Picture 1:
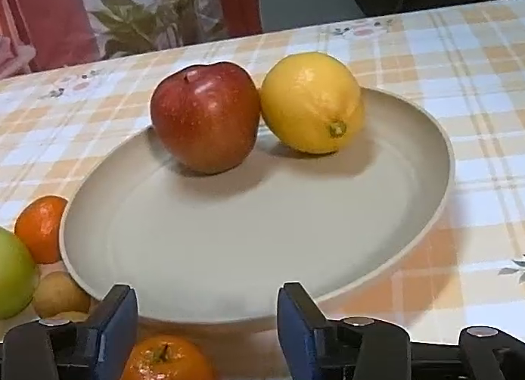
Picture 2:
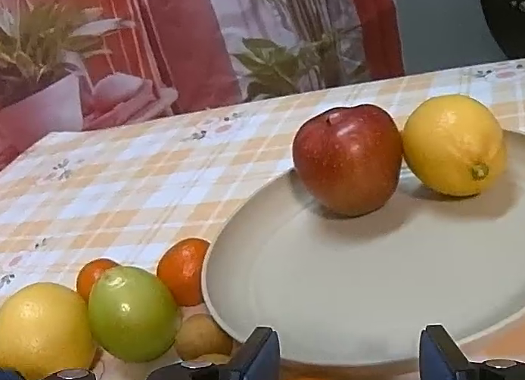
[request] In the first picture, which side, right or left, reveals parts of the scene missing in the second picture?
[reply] right
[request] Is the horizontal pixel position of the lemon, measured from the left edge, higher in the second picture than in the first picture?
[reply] yes
